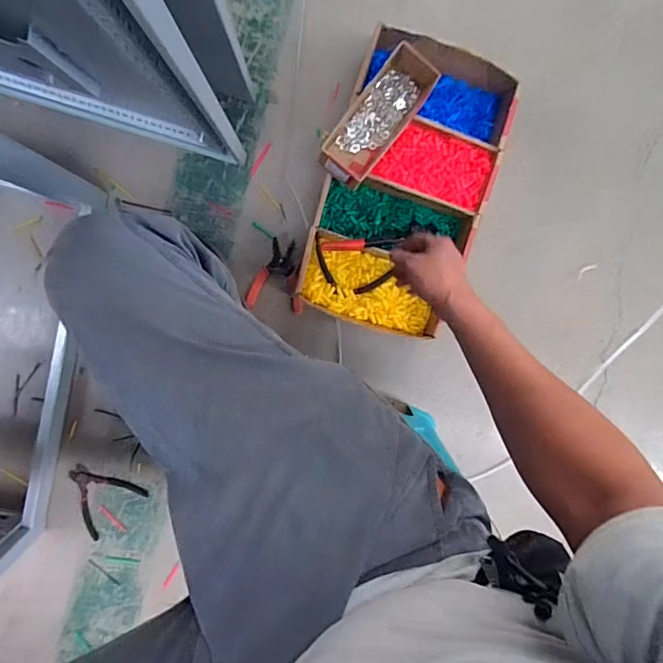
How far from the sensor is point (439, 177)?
0.863 m

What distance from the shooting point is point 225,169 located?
905 mm

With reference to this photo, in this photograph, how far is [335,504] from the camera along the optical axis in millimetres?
370

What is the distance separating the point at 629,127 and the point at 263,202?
2.603ft

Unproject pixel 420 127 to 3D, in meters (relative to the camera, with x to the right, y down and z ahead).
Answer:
(0.166, -0.377, 0.847)

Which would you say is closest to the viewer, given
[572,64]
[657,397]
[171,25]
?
[171,25]

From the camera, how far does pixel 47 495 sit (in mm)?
892

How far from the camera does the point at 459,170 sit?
86.6cm

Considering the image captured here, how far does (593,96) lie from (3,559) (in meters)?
1.440

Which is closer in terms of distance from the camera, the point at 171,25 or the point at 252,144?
the point at 171,25

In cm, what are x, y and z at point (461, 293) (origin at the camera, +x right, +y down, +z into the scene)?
(14.0, -4.1, 49.2)

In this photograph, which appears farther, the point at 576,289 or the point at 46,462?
the point at 576,289

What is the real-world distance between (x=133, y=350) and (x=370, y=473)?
219 mm

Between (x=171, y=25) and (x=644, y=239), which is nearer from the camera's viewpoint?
(x=171, y=25)

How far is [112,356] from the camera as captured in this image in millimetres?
380

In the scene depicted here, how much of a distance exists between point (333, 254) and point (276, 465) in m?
0.564

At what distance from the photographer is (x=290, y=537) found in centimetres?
37.2

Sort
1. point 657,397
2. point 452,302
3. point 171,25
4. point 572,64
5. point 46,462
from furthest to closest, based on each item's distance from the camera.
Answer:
point 657,397 → point 572,64 → point 46,462 → point 452,302 → point 171,25

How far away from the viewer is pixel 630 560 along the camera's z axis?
0.750 ft

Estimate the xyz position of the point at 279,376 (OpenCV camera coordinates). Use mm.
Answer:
(-43, 37, 380)

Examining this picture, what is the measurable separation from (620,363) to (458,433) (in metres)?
0.450

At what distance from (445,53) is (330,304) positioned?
1.668 feet

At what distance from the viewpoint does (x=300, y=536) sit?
372 mm
